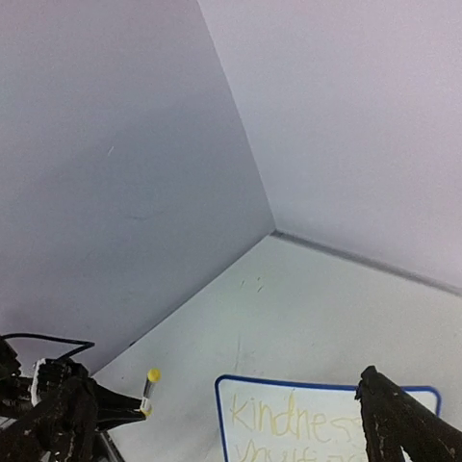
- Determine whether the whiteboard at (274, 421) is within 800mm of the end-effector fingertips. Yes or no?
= yes
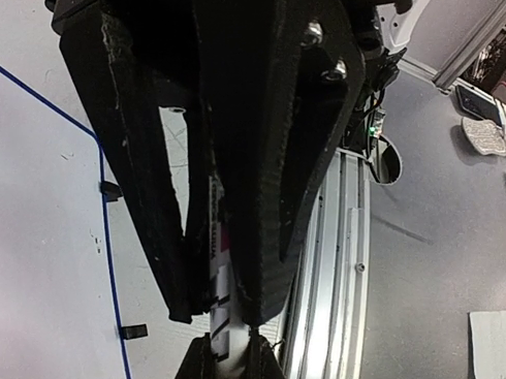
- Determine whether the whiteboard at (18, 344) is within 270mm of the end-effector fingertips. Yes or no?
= yes
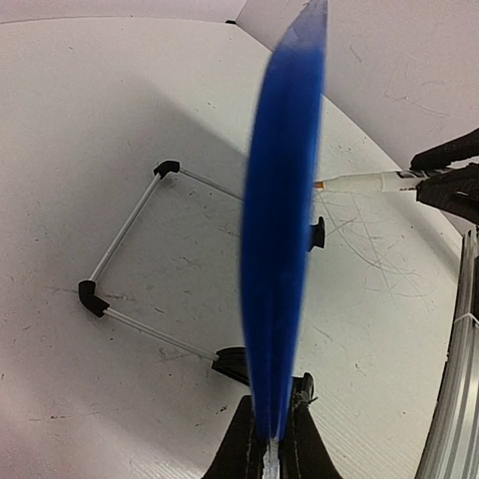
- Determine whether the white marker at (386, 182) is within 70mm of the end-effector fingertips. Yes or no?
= no
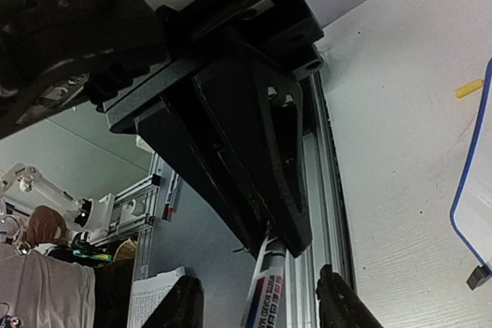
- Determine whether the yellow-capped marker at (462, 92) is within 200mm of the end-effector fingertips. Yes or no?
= no
